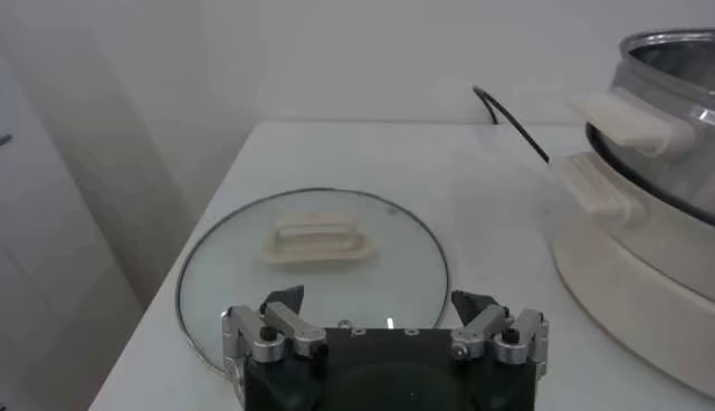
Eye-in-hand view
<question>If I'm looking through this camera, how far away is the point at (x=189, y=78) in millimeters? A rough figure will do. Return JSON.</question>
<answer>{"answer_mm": 632}</answer>
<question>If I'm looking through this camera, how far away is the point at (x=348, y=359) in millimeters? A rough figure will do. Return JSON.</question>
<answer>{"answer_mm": 138}</answer>
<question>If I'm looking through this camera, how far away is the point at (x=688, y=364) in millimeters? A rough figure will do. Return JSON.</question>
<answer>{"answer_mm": 283}</answer>
